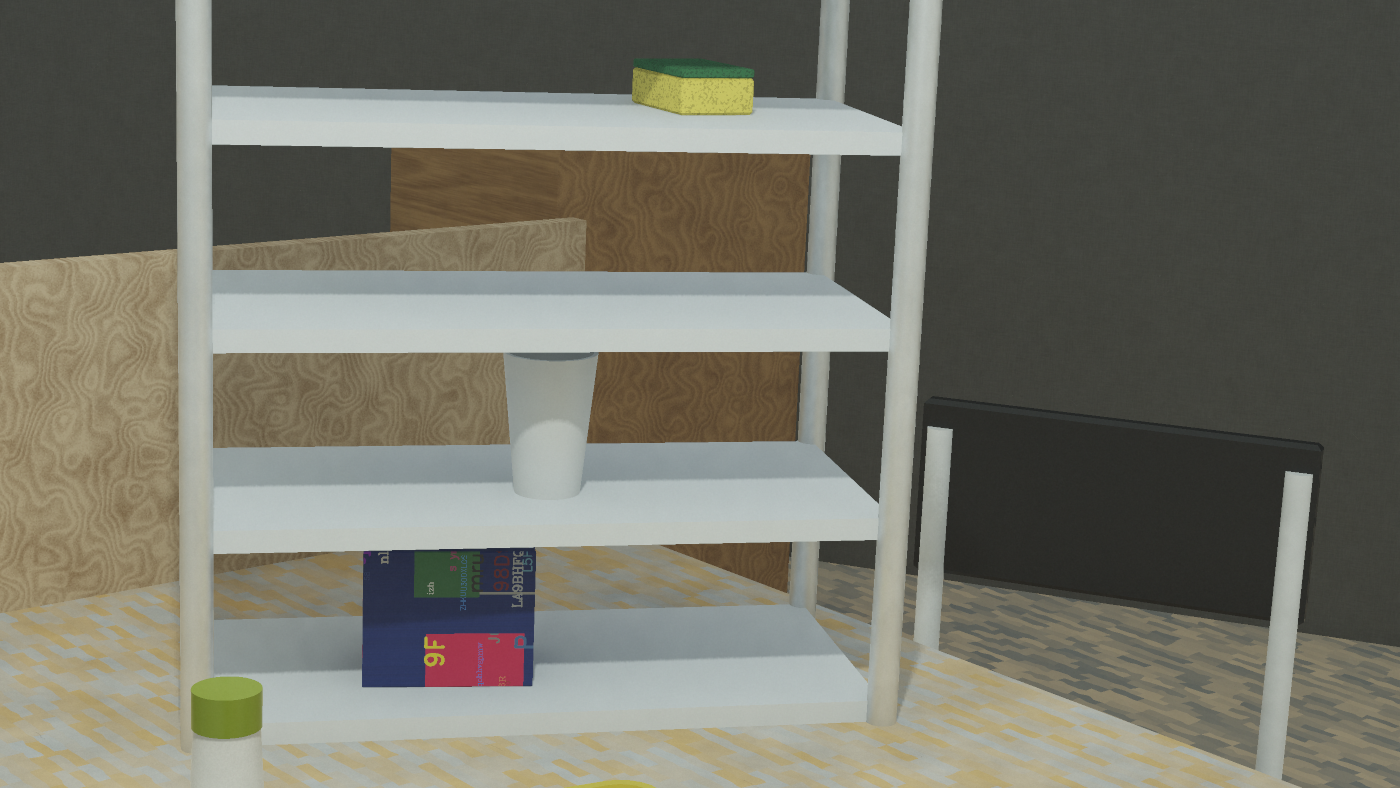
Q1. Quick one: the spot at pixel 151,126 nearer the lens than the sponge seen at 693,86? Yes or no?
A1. No.

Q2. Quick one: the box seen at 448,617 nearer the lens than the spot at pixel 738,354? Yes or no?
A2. Yes.

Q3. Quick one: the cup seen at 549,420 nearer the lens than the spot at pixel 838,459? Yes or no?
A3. Yes.

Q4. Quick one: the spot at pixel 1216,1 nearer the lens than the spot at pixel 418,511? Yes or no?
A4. No.

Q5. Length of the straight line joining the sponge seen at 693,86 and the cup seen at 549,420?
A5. About 0.25 metres, straight-line.

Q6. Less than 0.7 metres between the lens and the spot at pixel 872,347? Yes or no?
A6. No.

